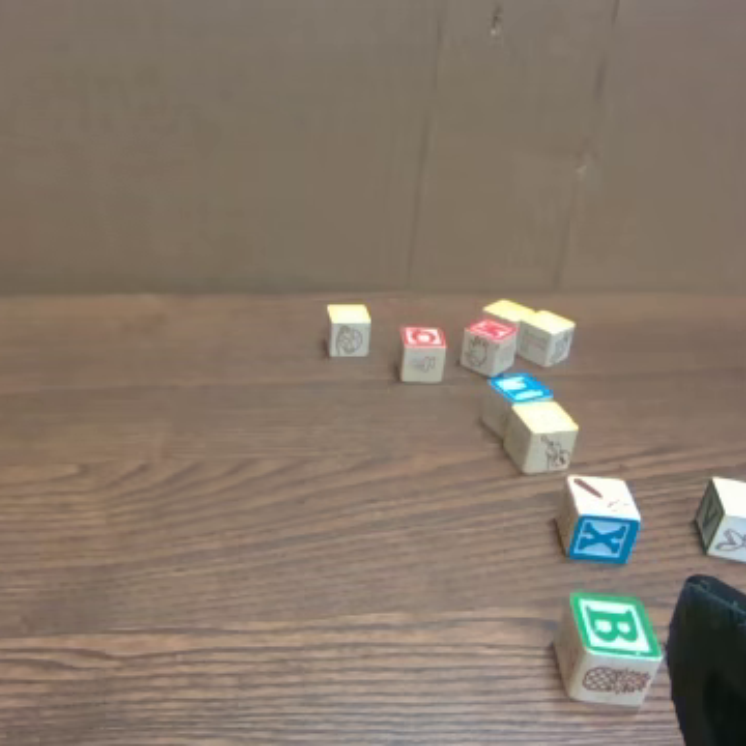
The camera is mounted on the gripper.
- if the hand moves 21 cm straight ahead, does it still fall short of the cream wooden cube near (541, 427)
(A) No (B) Yes
- (B) Yes
- is the cream wooden cube near (541, 427) more right than the gripper fingers
(A) Yes (B) No
- (A) Yes
